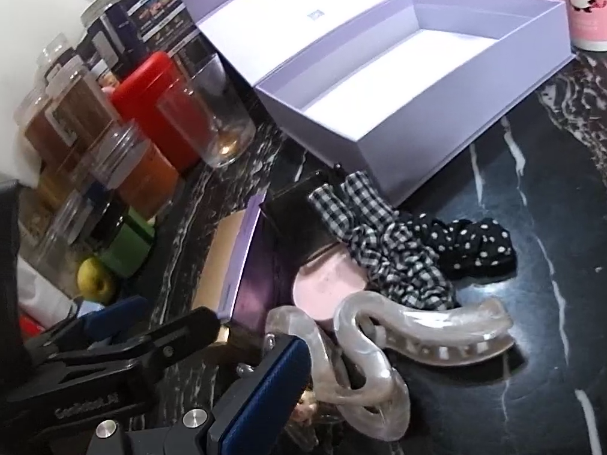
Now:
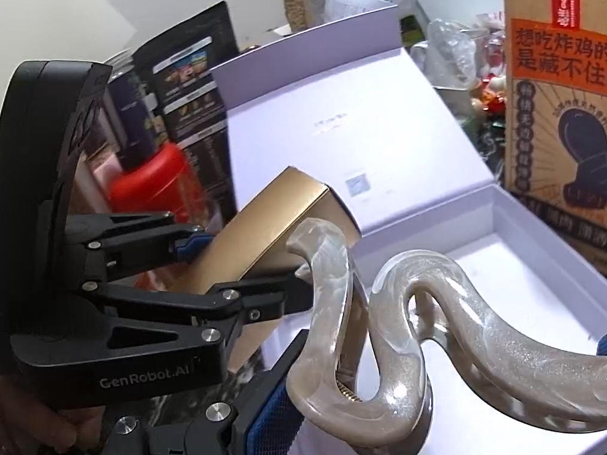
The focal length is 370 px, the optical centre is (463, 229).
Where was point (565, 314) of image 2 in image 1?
[482, 38]
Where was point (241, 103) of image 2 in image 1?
[206, 14]
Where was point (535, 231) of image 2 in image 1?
out of view
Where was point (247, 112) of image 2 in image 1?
[212, 17]
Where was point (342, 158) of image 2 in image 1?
[299, 7]
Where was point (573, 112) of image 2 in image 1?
out of view
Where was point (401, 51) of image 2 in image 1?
out of view
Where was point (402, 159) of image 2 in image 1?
out of view
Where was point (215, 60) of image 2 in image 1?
out of view
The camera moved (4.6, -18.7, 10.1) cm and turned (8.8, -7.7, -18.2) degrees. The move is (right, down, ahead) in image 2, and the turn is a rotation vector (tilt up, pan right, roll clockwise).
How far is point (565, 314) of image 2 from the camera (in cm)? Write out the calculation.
Match in image 1: (482, 38)
Lens distortion: too large to triangulate
Depth ≈ 27.3 cm
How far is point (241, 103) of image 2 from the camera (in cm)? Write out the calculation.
Match in image 1: (206, 14)
Lens distortion: too large to triangulate
Depth ≈ 34.7 cm
